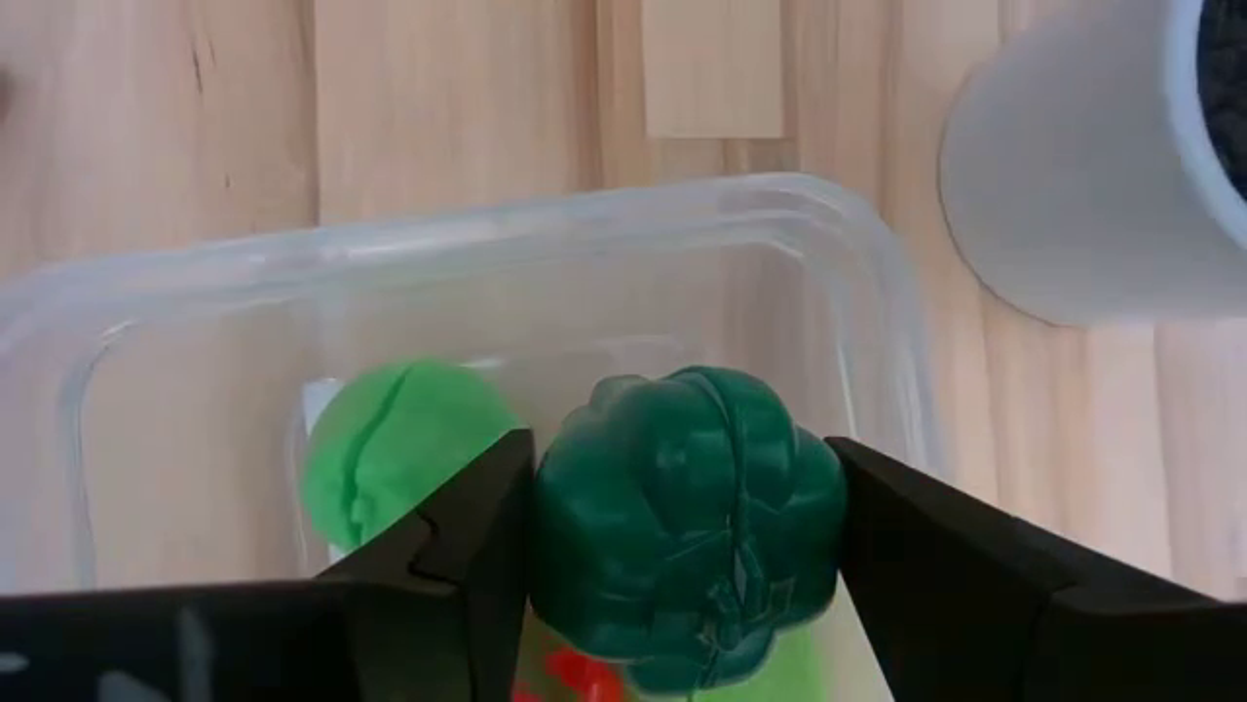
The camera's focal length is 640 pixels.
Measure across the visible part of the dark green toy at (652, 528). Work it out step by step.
Real size ≈ 4.1 cm
Opposite edges: (535, 521), (839, 540)
Apparent size = √((839 - 535)² + (540 - 521)²) = 305 px
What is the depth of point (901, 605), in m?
0.083
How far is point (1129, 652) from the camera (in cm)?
5.2
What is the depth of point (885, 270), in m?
0.190
